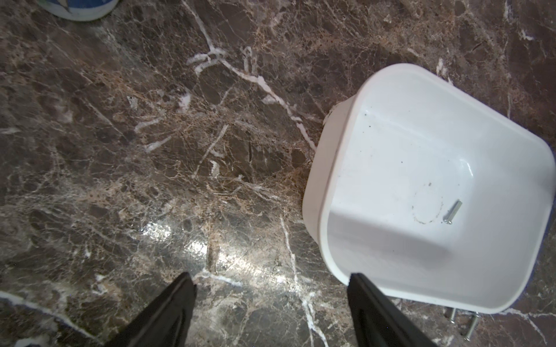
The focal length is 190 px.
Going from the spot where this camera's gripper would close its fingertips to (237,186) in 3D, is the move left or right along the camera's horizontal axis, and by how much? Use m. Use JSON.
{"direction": "left", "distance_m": 0.033}

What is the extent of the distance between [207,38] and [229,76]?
34 mm

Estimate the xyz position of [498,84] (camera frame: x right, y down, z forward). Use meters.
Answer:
(0.295, -0.109, 0.252)

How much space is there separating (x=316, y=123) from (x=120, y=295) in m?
0.233

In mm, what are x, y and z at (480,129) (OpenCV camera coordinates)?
(196, -38, 182)

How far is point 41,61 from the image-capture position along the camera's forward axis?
144 mm

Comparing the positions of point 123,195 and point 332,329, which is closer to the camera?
point 123,195

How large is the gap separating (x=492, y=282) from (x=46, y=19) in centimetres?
45.8

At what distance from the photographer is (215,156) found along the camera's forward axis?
0.179 meters

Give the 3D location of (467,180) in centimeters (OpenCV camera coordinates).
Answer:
(23.9, 0.8, 23.7)

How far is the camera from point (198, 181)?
0.580 feet

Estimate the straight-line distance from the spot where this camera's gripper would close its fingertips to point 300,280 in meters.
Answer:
0.132

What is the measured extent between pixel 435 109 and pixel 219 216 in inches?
8.46

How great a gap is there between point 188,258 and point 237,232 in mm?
49

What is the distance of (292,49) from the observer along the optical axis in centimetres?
18.7

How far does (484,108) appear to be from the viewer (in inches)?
6.38

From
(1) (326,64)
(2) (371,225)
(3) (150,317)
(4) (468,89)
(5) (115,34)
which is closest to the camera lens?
(3) (150,317)

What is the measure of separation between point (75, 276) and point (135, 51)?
181 mm

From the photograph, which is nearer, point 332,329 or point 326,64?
point 326,64

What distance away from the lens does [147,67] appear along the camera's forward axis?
0.525 feet

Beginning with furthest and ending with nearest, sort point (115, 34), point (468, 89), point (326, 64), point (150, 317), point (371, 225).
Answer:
point (468, 89) > point (371, 225) > point (326, 64) > point (115, 34) > point (150, 317)

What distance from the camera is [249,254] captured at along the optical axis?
0.194 m

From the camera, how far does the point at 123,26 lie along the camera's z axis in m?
0.154

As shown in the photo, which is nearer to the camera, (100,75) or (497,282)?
(100,75)

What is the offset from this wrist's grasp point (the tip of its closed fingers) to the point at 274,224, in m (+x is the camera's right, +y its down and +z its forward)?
(0.002, -0.002, 0.102)

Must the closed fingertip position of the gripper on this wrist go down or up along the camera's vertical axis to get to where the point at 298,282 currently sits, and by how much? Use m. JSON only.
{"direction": "down", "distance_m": 0.060}

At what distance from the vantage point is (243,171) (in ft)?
0.608
